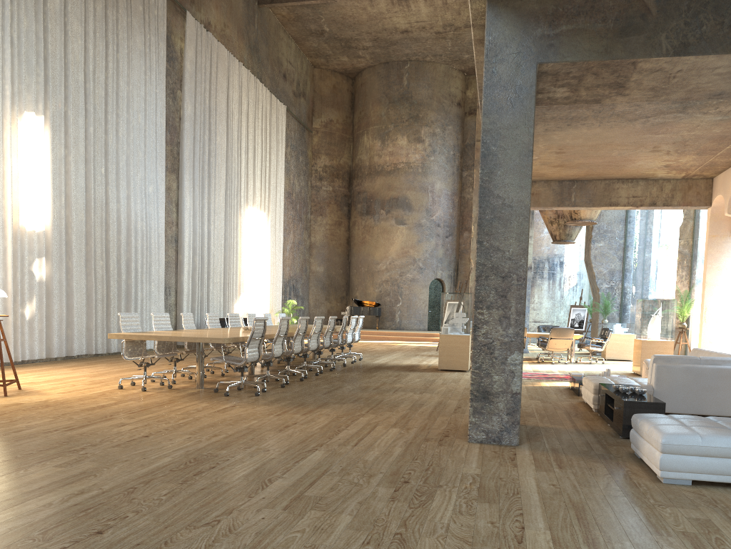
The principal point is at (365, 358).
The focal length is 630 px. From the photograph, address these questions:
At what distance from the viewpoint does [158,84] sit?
1495 cm

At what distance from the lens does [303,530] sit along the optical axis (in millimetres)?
3276

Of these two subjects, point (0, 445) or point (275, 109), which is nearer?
point (0, 445)

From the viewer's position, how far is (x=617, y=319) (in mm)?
18574

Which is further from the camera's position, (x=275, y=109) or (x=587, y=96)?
(x=275, y=109)

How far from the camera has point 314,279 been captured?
27996mm

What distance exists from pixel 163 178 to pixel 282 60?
10.6 metres

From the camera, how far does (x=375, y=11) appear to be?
2197cm

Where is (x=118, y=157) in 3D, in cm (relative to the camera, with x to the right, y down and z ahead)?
(-533, -436, 1356)

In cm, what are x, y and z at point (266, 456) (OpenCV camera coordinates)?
(-77, 75, 487)

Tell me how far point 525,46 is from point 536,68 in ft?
0.70

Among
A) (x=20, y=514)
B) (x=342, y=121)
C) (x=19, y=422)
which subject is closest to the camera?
(x=20, y=514)

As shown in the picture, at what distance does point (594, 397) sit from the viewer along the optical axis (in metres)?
7.58

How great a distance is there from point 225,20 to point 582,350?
15.4 m

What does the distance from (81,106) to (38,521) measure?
11374 millimetres

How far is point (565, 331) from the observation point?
583 inches

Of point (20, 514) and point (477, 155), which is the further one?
point (477, 155)

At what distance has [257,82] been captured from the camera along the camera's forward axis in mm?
20747

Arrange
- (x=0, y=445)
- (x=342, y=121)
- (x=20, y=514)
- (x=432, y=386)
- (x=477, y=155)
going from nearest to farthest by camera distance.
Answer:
(x=20, y=514) < (x=0, y=445) < (x=432, y=386) < (x=477, y=155) < (x=342, y=121)

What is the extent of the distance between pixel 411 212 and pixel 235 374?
699 inches

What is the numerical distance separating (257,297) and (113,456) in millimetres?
17218

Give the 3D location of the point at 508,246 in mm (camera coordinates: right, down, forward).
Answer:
(1238, -978, 5427)

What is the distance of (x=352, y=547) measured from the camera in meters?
3.06
